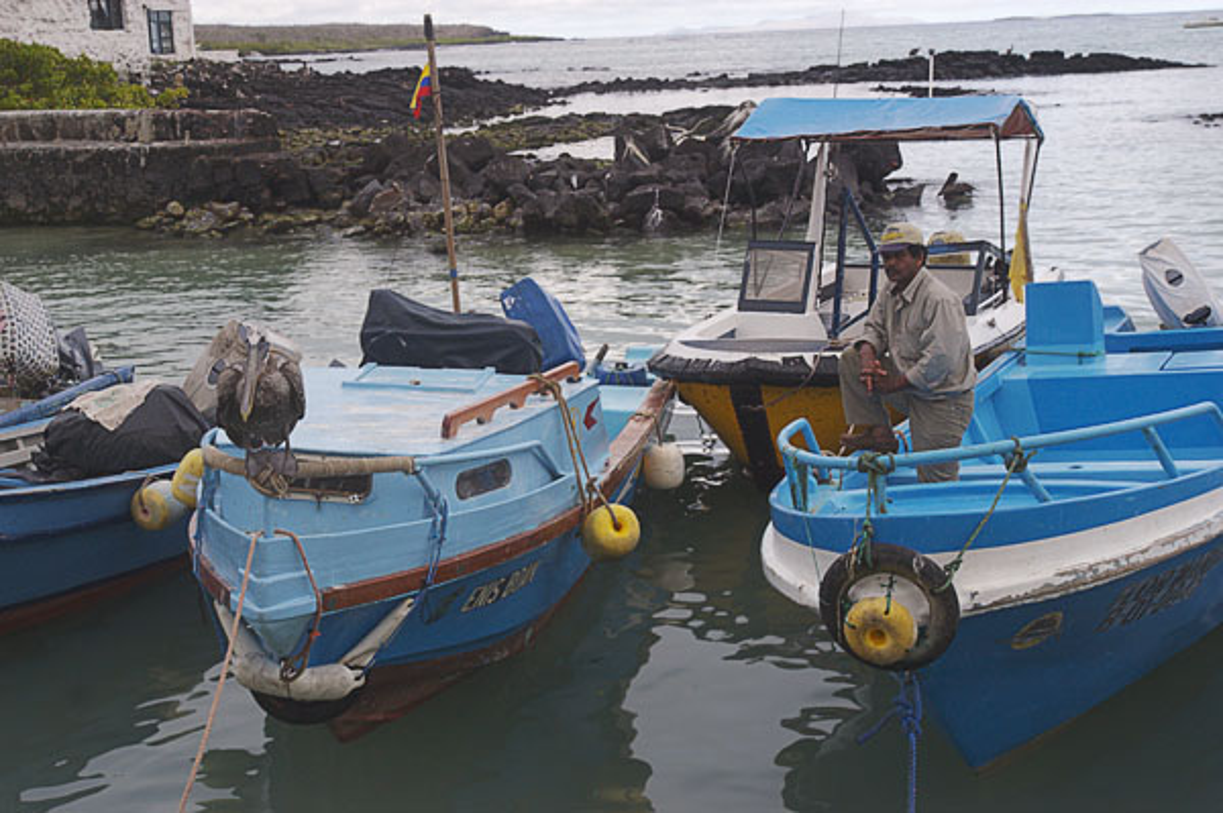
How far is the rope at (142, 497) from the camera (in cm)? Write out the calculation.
Edge pixels: (153, 474), (142, 512)
Real size ≈ 27.2 cm
Size in pixels = √((153 - 142)² + (512 - 474)²) = 40 px
Focal length ≈ 1190 px
Depth = focal length · real size / size in pixels = 1190 · 27.2 / 40 = 809.2 cm
